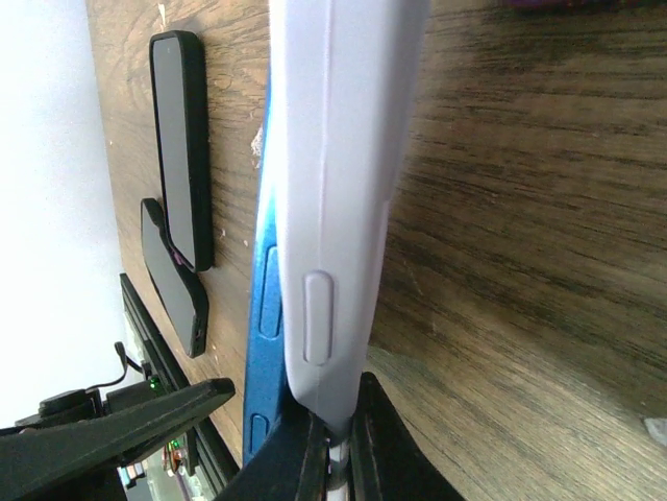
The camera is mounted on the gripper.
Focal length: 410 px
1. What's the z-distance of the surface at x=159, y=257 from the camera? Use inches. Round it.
14 inches from the camera.
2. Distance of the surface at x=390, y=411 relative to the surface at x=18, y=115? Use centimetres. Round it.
Just about 71 centimetres.
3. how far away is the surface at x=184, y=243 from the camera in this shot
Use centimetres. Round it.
29 centimetres from the camera.
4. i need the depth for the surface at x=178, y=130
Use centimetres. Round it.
I'd say 25 centimetres.
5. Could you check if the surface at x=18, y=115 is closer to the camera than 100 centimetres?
Yep.
